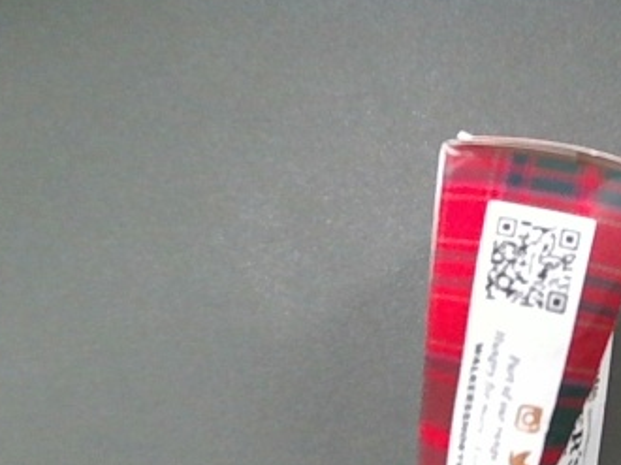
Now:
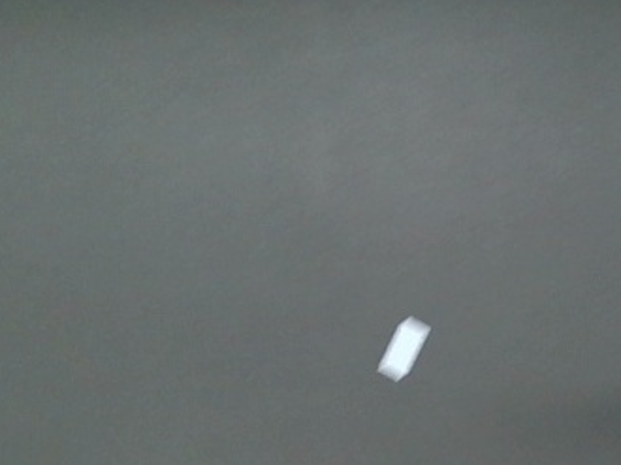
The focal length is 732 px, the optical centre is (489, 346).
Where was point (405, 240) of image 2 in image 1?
hidden
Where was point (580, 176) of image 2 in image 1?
out of view
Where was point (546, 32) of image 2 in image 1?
out of view
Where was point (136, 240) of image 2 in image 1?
out of view
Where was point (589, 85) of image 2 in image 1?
out of view
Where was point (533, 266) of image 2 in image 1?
out of view
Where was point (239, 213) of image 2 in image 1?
[159, 385]
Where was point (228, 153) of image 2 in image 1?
[108, 279]
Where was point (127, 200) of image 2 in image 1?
out of view
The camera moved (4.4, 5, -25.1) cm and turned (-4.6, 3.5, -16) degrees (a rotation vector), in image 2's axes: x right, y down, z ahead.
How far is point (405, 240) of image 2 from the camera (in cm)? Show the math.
Same point in image 1: hidden, so can't triangulate
Estimated depth ≈ 48.7 cm
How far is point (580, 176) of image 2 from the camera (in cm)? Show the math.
Same point in image 1: out of view, so can't triangulate
Estimated depth ≈ 47.0 cm
